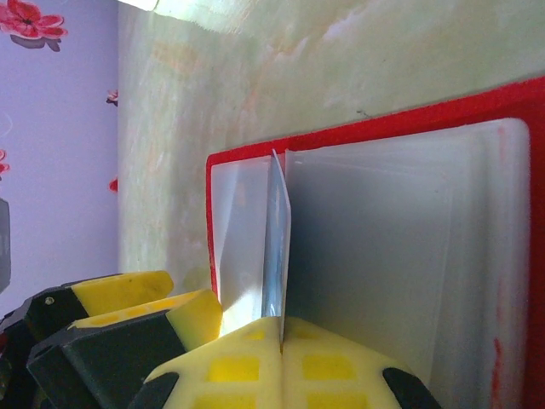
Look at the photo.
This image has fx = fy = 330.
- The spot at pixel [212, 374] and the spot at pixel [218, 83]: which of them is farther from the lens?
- the spot at pixel [218, 83]
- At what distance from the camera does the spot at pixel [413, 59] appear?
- about 8.1 cm
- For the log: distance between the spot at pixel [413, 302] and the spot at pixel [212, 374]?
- about 4.7 cm
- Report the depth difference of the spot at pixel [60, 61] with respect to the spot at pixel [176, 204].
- about 36.0 cm
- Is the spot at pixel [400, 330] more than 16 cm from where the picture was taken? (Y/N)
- N
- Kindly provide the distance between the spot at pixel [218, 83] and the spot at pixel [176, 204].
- about 10.3 cm
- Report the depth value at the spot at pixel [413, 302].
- about 7.7 cm
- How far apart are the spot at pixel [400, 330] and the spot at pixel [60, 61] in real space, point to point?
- about 74.7 cm
